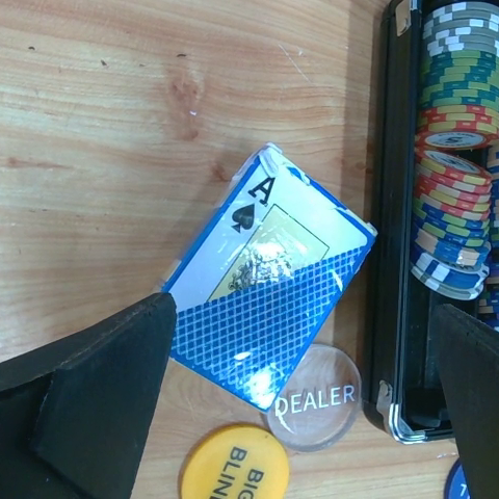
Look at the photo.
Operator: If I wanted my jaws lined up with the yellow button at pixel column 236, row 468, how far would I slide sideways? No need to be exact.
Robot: left 1 inch
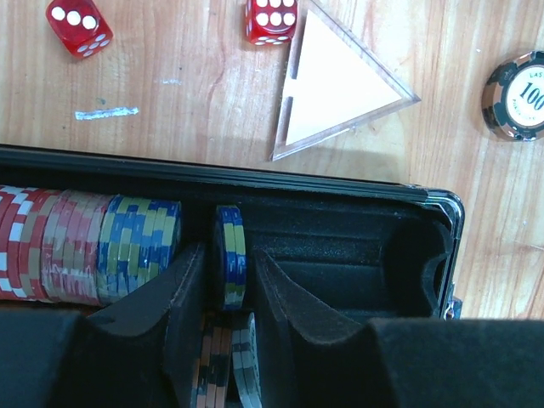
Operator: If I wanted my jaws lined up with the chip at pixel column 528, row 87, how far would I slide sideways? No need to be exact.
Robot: right 5 inches
